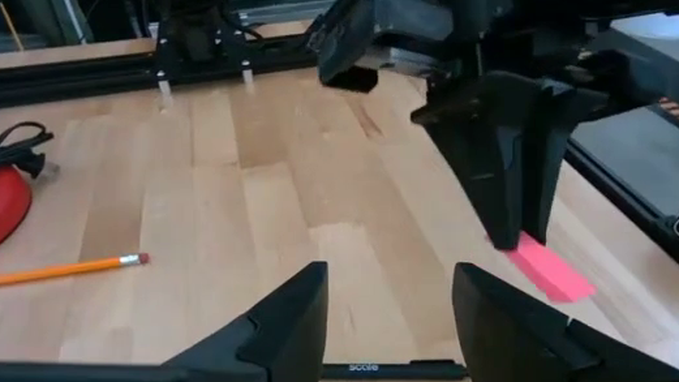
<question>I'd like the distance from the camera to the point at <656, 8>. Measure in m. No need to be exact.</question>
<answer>0.17 m.</answer>
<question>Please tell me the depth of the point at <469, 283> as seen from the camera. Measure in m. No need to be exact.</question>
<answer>0.09 m.</answer>
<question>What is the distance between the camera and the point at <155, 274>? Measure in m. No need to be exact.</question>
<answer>0.33 m.</answer>
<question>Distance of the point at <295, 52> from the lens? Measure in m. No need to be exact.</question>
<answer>0.60 m.</answer>
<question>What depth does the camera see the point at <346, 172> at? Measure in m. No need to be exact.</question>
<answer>0.43 m.</answer>
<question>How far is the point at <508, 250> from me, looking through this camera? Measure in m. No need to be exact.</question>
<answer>0.20 m.</answer>
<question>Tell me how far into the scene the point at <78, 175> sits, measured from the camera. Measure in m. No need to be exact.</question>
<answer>0.43 m.</answer>
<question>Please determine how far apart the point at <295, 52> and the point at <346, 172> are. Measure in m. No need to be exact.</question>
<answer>0.25 m.</answer>
